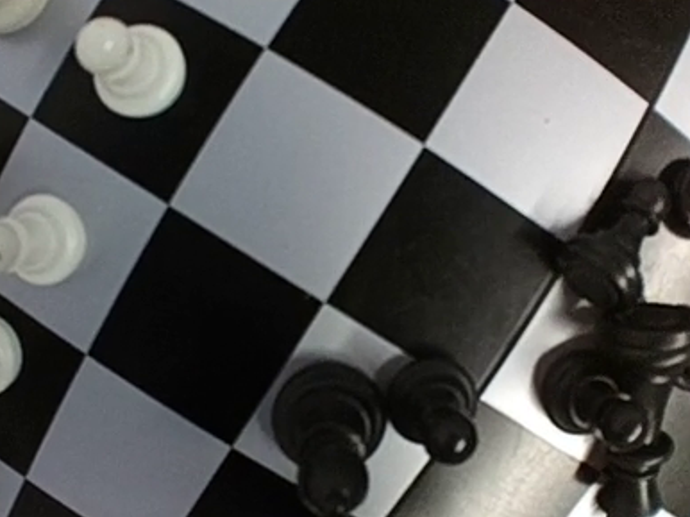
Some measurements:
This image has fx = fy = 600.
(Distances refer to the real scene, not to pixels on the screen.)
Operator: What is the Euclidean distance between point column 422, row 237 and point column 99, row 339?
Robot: approximately 2.4 inches
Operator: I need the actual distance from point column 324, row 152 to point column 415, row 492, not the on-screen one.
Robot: approximately 2.5 inches
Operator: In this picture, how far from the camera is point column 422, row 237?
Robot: approximately 4.0 inches
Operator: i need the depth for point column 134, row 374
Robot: approximately 4.0 inches
